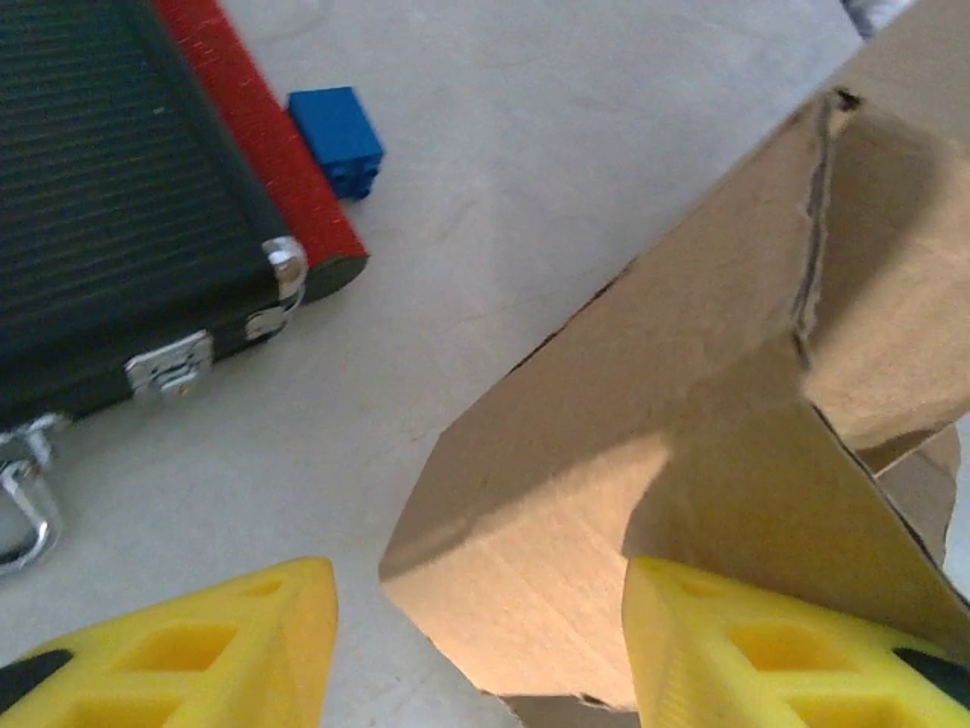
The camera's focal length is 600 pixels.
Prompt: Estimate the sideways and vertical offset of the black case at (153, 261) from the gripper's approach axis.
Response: Go 9.8 centimeters left and 2.2 centimeters up.

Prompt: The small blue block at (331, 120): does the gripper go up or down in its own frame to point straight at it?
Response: It's up.

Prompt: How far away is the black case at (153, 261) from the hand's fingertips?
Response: My estimate: 14.7 centimeters.

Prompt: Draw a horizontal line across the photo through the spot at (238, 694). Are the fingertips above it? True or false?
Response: True.

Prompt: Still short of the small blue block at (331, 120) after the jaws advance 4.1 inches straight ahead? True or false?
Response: True.

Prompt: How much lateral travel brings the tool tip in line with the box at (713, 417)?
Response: Looks like 2.8 centimeters right.

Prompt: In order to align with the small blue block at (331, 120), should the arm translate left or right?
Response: From what I can see, left.

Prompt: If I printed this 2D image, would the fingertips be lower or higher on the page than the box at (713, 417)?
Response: The fingertips are lower in the 2D image.

